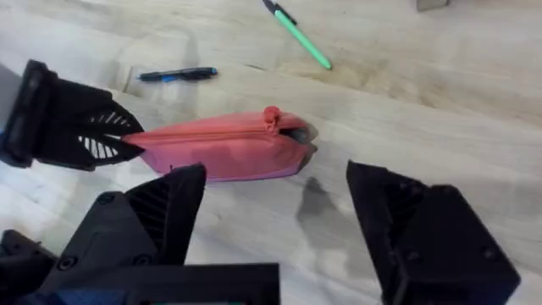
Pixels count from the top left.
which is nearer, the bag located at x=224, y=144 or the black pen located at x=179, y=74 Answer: bag
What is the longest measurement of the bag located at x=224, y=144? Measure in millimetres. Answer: 219
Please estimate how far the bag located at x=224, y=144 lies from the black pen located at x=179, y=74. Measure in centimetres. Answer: 18.9
